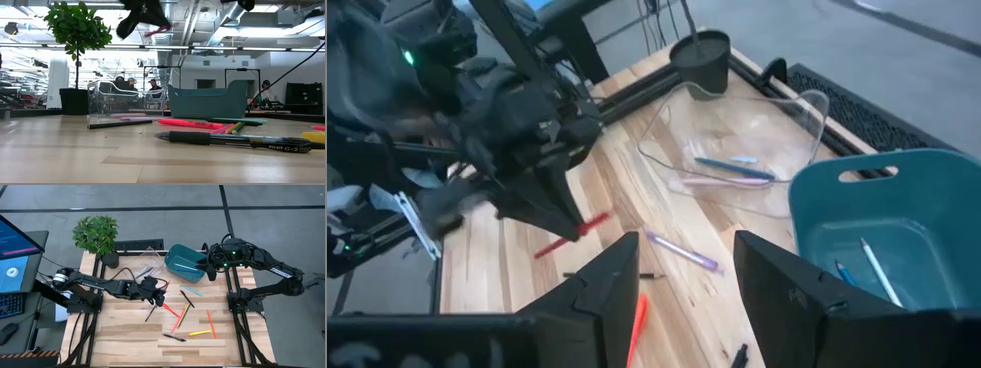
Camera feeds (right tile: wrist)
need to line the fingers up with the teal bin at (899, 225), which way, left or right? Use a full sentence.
Measured against the claw, the teal bin at (899, 225) lies right.

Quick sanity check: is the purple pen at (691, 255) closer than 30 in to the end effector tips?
yes

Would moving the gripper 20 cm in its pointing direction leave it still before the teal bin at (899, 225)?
yes

